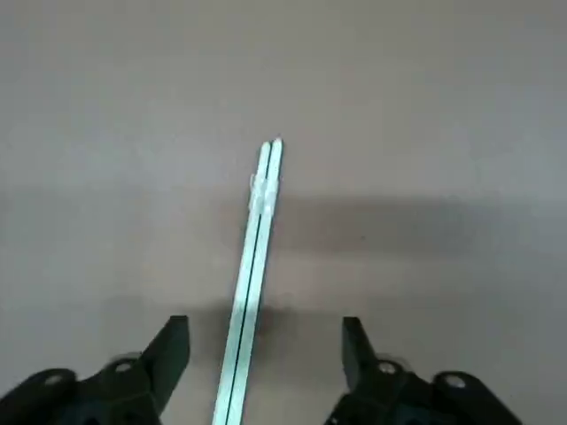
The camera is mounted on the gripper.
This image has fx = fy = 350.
**From the fingertips, how far forward (along the gripper axis) is the chopsticks at pixel (255, 256)?
1) 52 millimeters
2) 36 millimeters**
2

**Need to align with the chopsticks at pixel (255, 256): what's my horizontal and vertical correction?
1) left by 8 millimeters, up by 25 millimeters
2) left by 8 millimeters, down by 25 millimeters**
1

